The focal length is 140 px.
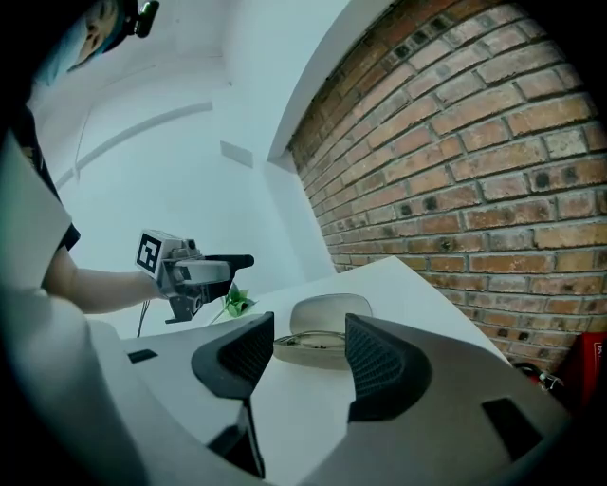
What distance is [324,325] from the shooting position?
25.5 cm

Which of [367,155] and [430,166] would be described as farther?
[367,155]

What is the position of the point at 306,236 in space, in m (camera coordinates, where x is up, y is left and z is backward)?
(0.034, -0.012, -0.819)

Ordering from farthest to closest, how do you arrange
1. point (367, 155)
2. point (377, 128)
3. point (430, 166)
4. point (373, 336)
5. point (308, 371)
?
point (367, 155)
point (377, 128)
point (430, 166)
point (308, 371)
point (373, 336)

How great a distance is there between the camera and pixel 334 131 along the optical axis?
474mm

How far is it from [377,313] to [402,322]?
0.056 m

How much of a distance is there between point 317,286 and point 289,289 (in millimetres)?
131

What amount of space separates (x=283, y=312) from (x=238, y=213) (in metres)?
0.610

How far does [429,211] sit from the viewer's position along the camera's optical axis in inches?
12.40

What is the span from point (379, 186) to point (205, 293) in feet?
1.816

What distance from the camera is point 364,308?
21.8 centimetres

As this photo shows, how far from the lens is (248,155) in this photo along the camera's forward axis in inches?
29.82

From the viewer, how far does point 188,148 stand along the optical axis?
2.247ft

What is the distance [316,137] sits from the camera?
1.858ft

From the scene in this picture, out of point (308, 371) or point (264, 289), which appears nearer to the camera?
point (308, 371)

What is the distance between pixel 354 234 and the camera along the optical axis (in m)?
0.611

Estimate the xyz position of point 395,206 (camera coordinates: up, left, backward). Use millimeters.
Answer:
(114, -287, -400)

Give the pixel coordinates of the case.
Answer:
(322, 329)
